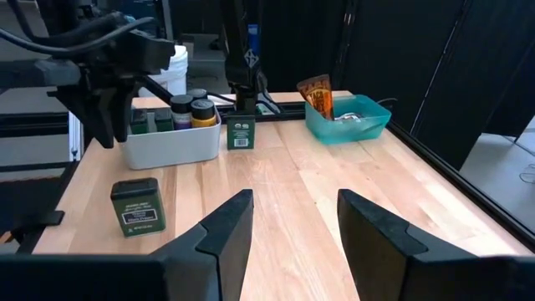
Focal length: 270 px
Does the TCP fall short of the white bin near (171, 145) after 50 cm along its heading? no
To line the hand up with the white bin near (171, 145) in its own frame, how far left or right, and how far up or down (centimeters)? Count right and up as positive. (-19.3, -10.8)
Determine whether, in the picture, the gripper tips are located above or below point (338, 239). above
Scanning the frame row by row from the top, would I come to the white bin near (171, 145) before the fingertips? yes
